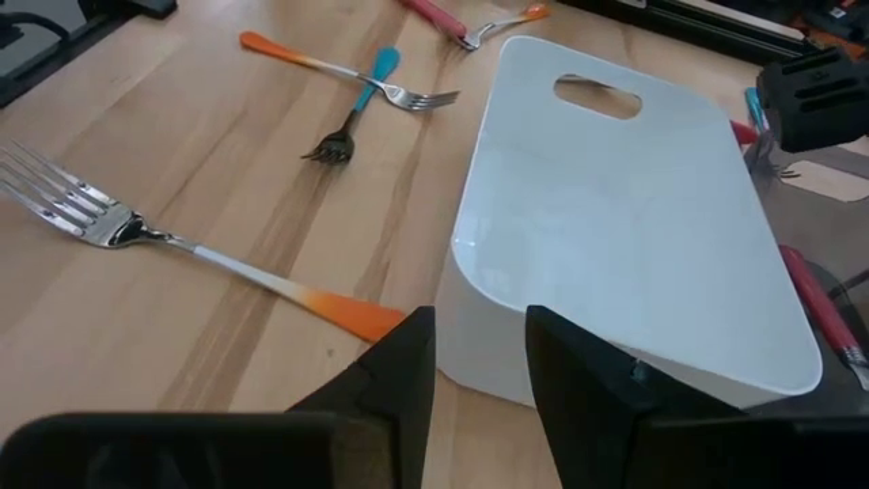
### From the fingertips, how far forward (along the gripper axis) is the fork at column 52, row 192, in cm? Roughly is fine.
It's 11 cm.

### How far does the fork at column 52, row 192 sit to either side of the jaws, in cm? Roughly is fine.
From here, 20 cm left.

